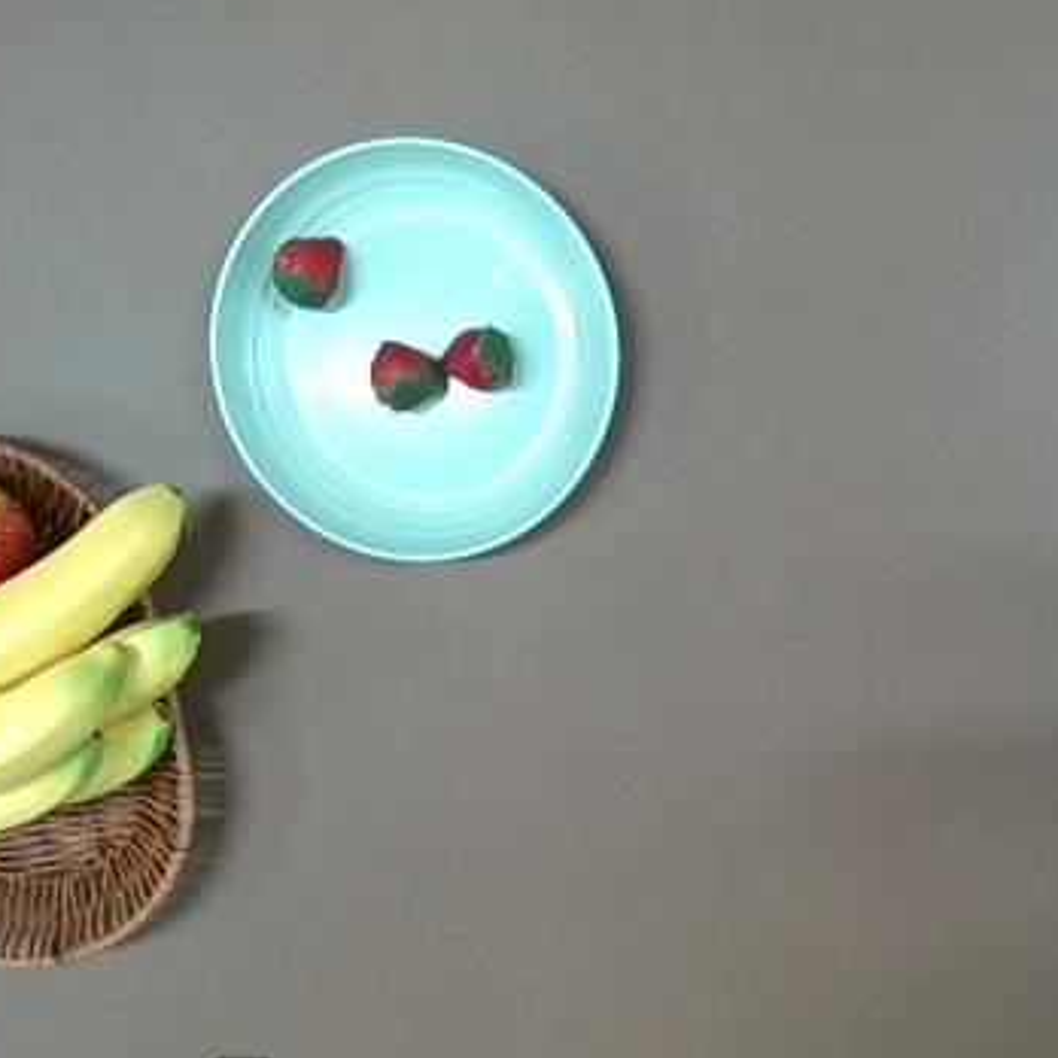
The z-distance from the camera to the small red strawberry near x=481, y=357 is 22 inches.
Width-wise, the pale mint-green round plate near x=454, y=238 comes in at 8 inches.
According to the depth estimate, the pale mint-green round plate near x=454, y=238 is 23 inches from the camera.
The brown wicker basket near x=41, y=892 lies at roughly 25 inches from the camera.
